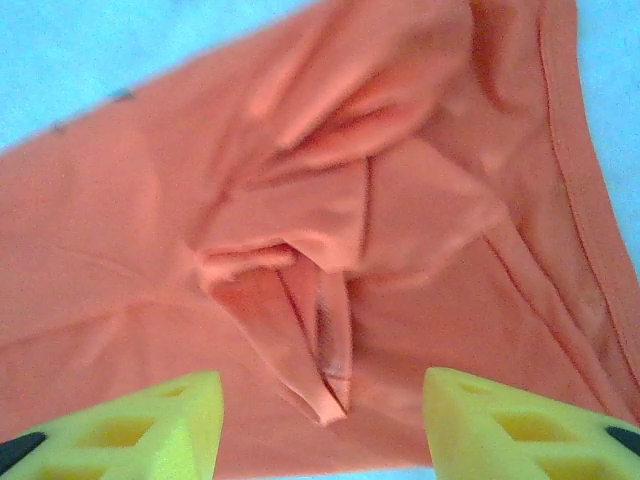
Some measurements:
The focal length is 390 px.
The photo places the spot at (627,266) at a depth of 5.9 inches.
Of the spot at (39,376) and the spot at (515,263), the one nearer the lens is the spot at (515,263).
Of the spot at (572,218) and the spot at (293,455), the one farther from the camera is the spot at (293,455).
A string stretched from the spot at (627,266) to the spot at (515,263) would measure 1.6 inches.
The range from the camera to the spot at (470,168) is 6.5 inches.
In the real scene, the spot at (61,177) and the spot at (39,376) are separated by 4.6 inches, point to point.
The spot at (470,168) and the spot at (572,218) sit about 1.7 inches from each other.
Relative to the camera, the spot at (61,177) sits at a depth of 8.8 inches.
